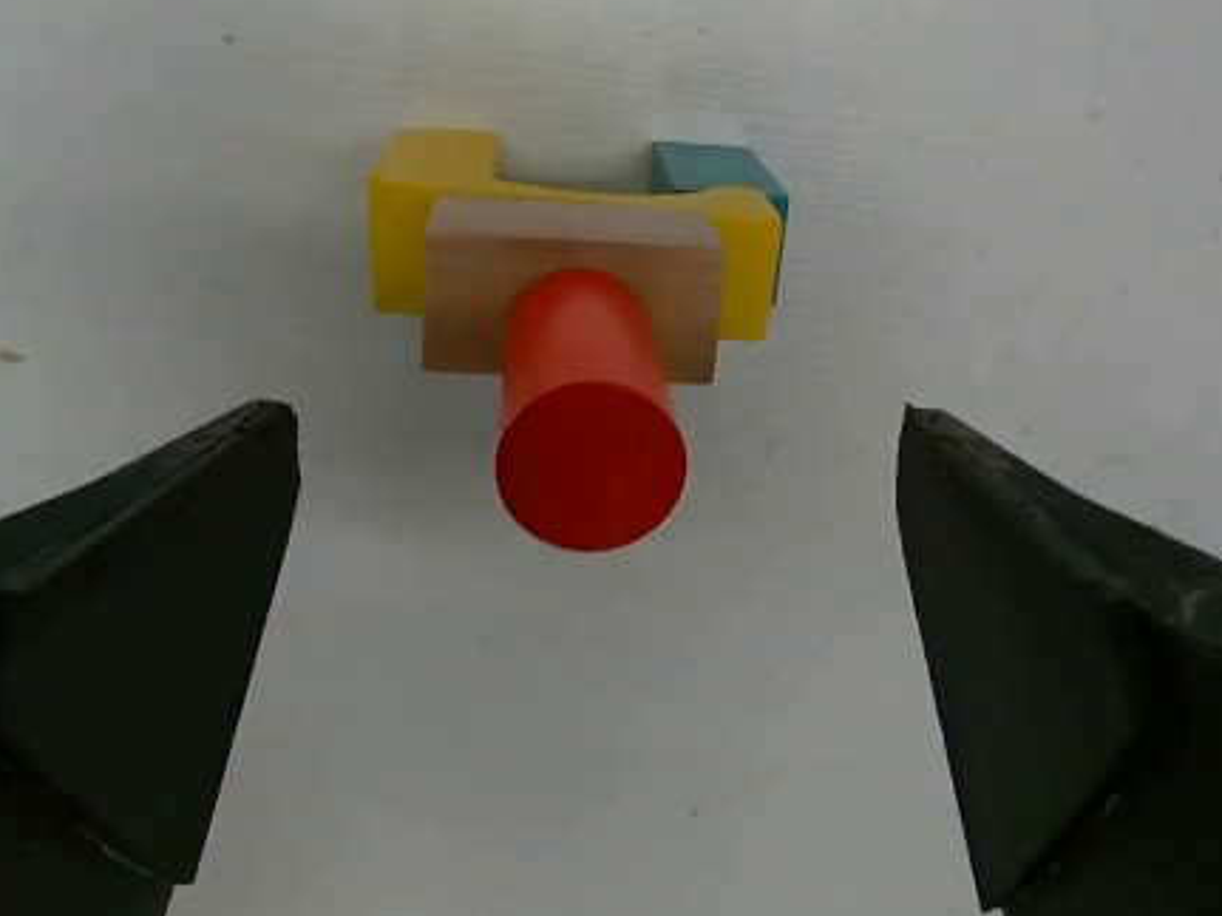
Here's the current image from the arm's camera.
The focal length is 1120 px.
> If depth is the z coordinate along the optical axis, pointing away from the lens, is the depth of the yellow block at (429,165) lower than that of the red cylinder at (591,463)?
No.
> If you set aside whichever of the yellow block at (429,165) and the red cylinder at (591,463) is farther from the camera, is the yellow block at (429,165) what remains?
No.
> After turning the picture upside down, would the yellow block at (429,165) end up nearer the top edge than the red cylinder at (591,463)?
No.
